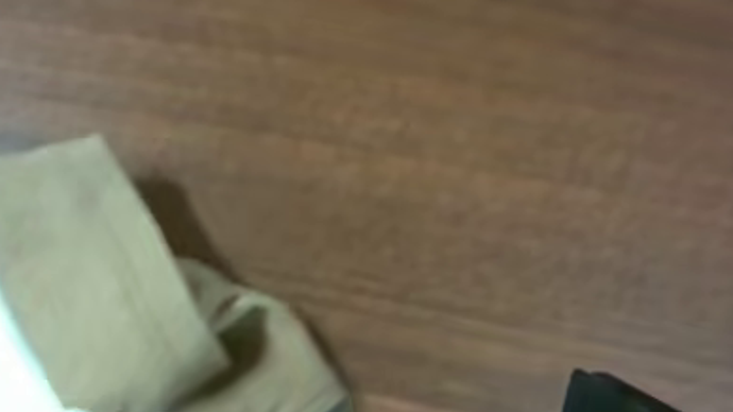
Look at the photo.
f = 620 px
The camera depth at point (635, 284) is one hundred eighty-one millimetres.
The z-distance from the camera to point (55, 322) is one hundred forty-one millimetres.
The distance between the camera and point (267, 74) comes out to one hundred eighty-eight millimetres.
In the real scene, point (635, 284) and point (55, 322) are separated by one hundred fifty-three millimetres, point to point.
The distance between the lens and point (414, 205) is one hundred eighty millimetres.
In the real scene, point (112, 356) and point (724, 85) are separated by one hundred ninety-seven millimetres, point to point.
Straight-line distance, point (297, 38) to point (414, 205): sixty-six millimetres.
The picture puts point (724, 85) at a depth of two hundred five millimetres.
